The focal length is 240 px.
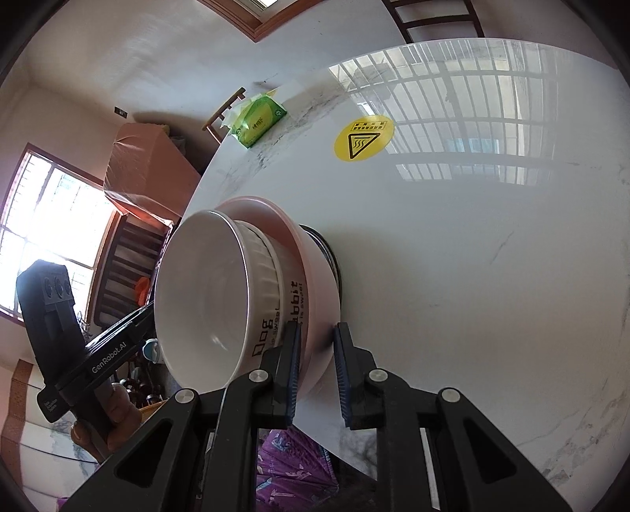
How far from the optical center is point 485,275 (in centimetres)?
17.1

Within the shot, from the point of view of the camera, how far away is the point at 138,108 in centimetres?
155.5

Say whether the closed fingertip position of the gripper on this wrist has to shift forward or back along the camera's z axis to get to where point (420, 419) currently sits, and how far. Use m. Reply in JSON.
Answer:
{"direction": "back", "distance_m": 0.065}

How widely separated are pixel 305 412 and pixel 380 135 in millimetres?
366

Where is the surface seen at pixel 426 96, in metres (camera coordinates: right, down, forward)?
(0.167, -0.255, 0.265)

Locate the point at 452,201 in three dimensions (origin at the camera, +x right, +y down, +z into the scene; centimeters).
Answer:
(13.9, -6.7, 20.9)

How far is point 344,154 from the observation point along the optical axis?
1.068ft

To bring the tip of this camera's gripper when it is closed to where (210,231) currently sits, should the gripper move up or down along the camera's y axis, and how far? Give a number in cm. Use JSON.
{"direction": "up", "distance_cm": 6.2}

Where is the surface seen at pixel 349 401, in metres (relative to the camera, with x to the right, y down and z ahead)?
(0.012, 0.045, 0.072)

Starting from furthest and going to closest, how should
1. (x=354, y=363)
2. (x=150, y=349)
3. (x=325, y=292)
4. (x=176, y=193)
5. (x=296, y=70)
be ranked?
(x=176, y=193) > (x=150, y=349) > (x=296, y=70) > (x=325, y=292) > (x=354, y=363)

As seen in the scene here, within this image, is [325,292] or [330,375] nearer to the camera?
[325,292]

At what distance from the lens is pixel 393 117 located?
29.1 cm

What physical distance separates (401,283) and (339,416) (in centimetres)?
14.6

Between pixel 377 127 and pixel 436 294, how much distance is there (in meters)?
0.26

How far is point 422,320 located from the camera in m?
0.20

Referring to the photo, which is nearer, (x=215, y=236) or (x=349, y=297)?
(x=215, y=236)

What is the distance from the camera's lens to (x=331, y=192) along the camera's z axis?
1.032ft

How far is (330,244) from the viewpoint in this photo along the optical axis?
28.6 cm

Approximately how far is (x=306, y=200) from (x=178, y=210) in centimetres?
222.1

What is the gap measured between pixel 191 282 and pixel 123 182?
249.6cm

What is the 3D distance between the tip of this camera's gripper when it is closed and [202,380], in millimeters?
89

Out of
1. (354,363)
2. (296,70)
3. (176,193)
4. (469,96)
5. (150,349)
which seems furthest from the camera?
(176,193)

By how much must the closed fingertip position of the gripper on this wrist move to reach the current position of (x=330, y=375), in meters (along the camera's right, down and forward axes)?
(0.015, 0.074, 0.101)

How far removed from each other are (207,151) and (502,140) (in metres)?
2.68

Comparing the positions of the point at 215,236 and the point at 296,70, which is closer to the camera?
the point at 215,236

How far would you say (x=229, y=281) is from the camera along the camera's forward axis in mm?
176

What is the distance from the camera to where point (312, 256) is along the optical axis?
0.416 feet
